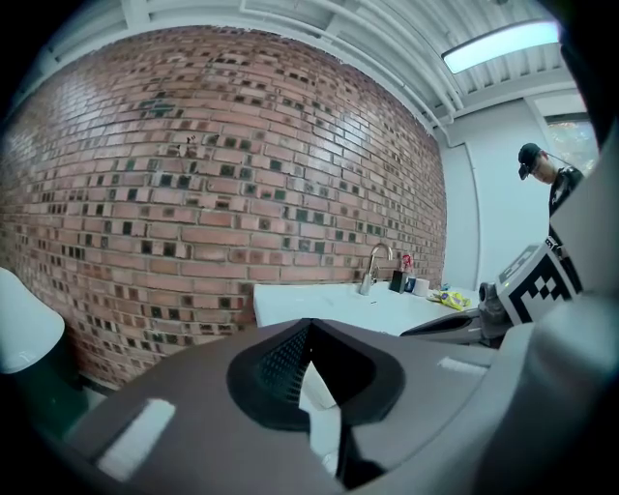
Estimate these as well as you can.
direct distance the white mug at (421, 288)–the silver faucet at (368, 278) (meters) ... 0.387
